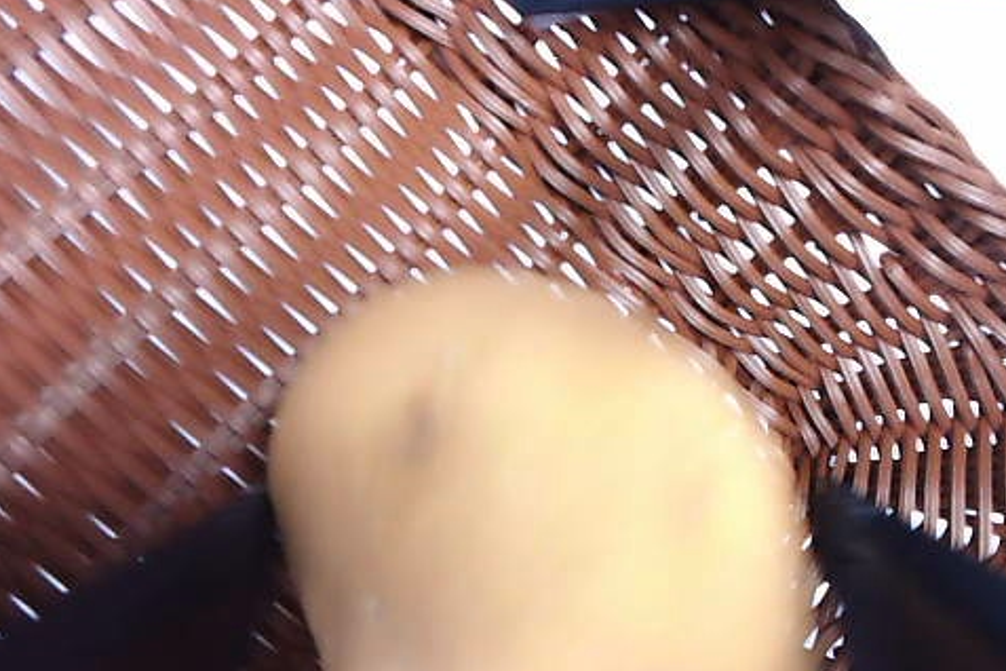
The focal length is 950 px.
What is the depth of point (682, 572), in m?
0.11
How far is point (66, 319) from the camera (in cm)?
15.5
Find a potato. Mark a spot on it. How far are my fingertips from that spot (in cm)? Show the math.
Where the fingertips would meet: at (548, 513), depth: about 13.3 cm
Potato: at (534, 530), depth: about 10.6 cm
Forward = object depth - fingertip depth = 10.6 - 13.3 = -2.7 cm
Right of the fingertips: about -0.2 cm
Down from the fingertips: about -0.4 cm
Straight-line distance = sqrt(forward^2 + right^2 + down^2) = sqrt((-2.7)^2 + (-0.2)^2 + (-0.4)^2) = 2.7 cm
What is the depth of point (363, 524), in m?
0.11
